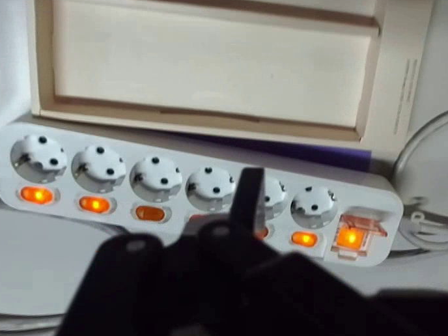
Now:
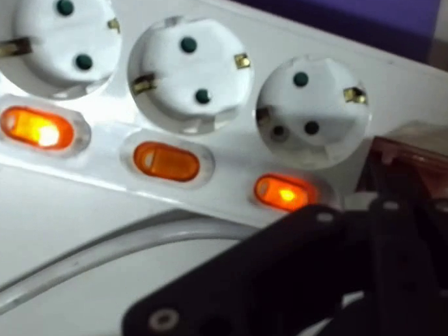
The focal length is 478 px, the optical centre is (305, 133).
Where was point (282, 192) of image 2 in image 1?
[303, 238]
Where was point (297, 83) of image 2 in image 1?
[307, 189]
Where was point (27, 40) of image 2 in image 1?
[195, 184]
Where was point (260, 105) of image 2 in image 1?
[292, 202]
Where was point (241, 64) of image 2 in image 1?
[283, 189]
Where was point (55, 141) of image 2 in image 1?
hidden
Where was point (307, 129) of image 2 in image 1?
[312, 208]
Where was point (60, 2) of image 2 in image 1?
[206, 167]
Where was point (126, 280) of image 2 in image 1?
hidden
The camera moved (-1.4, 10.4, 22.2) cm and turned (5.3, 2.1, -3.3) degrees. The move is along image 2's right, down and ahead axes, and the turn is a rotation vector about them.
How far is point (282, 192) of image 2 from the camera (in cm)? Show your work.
Match in image 1: (303, 238)
Lens distortion: small
Without the rotation = (303, 238) rotated by (-5.3, -2.1, 3.3) degrees = (278, 285)
Shift in y = 285 - 192 = 93 px
Pixels from centre = 285 - 133 = 152 px
Depth = (focal length * move down - pixels from centre * move ahead) / shift = (478 * 10.4 - 152 * 22.2) / 93 = (4971.2 - 3374.4) / 93 = 1596.8 / 93 = 17.2 cm
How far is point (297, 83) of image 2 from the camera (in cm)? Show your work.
Match in image 1: (307, 189)
Lens distortion: small
Without the rotation = (307, 189) rotated by (-5.3, -2.1, 3.3) degrees = (285, 234)
Shift in y = 234 - 83 = 151 px
Pixels from centre = 234 - 133 = 101 px
Depth = (focal length * move down - pixels from centre * move ahead) / shift = (478 * 10.4 - 101 * 22.2) / 151 = (4971.2 - 2242.2) / 151 = 2729 / 151 = 18.1 cm
